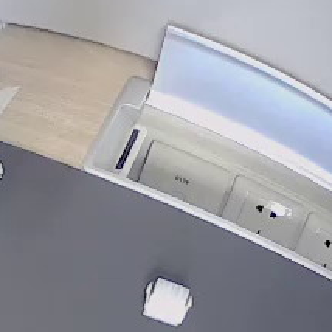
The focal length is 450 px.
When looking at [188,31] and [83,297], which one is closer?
[83,297]

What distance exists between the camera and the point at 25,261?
27.9 centimetres

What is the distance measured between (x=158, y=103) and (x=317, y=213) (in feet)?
0.674

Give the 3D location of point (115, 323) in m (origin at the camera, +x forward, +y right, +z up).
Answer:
(0.268, -0.031, -0.100)

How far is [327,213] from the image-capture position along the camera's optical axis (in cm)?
44.0

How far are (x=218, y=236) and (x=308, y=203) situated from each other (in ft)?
0.562

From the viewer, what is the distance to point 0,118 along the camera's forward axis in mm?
338

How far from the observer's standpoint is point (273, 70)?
321mm

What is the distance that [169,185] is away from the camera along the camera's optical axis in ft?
1.469

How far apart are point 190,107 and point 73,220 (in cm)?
14.9

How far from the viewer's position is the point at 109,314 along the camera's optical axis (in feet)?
0.888

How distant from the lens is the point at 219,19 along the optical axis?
1.026 feet

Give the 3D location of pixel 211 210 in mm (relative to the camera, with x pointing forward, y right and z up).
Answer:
(444, 46, -44)

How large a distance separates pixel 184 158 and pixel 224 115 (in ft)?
0.288

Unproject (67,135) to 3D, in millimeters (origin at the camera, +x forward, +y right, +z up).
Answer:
(339, -76, 25)

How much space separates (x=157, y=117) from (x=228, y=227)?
0.399ft

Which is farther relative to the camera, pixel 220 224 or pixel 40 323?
pixel 220 224

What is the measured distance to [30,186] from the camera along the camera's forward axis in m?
0.309

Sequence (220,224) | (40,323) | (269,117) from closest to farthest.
(40,323) → (220,224) → (269,117)

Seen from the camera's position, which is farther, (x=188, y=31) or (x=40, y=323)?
(x=188, y=31)

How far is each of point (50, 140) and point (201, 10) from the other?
0.533 ft

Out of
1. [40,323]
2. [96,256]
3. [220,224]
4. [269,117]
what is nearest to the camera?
[40,323]

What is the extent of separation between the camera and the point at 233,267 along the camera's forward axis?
30.5 cm
